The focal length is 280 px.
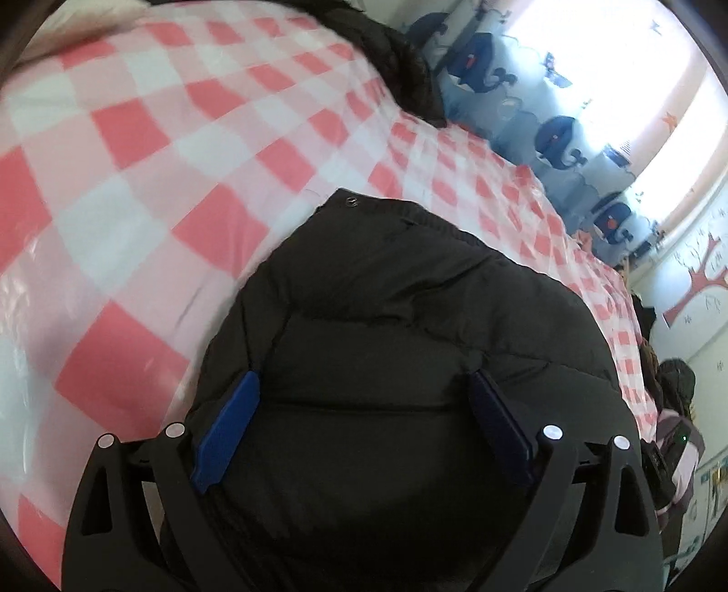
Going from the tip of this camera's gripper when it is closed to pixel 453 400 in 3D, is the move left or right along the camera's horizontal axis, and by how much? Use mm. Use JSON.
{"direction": "right", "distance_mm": 42}

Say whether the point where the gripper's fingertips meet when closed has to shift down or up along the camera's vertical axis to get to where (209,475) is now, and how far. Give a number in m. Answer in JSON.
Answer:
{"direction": "down", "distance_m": 0.020}

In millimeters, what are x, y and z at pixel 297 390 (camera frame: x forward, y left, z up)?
(118, 29, -43)

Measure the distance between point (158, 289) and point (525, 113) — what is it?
1044 millimetres

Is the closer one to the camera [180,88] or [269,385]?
[269,385]

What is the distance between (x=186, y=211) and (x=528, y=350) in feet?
0.744

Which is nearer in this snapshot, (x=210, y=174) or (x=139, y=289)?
(x=139, y=289)

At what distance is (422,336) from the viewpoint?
5.45 inches

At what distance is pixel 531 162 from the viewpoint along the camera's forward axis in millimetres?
801

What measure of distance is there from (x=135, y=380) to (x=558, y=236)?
2.826ft

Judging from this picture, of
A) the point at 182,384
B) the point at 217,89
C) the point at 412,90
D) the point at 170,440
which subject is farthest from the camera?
the point at 412,90

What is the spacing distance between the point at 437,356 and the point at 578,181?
3.780 ft

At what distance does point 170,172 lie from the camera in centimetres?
14.4

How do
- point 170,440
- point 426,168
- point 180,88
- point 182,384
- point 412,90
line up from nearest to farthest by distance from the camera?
point 170,440, point 182,384, point 180,88, point 426,168, point 412,90

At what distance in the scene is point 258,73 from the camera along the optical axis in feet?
0.808

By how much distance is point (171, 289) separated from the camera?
0.407 ft

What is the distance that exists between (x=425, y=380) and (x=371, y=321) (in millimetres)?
40

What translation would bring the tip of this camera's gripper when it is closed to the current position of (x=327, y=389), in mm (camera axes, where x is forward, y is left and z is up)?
(-13, 15, -7)

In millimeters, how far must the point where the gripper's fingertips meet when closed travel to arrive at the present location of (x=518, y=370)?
86

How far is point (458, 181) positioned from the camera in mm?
499

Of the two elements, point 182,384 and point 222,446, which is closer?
point 222,446

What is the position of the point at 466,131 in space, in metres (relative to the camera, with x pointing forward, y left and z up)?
(0.725, -0.325, 0.509)

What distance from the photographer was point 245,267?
170 millimetres

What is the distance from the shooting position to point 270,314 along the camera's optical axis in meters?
0.140

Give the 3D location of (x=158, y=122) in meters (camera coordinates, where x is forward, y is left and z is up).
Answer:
(0.135, 0.152, 0.127)

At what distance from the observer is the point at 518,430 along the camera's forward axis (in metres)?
0.074

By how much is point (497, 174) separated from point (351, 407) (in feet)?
2.437
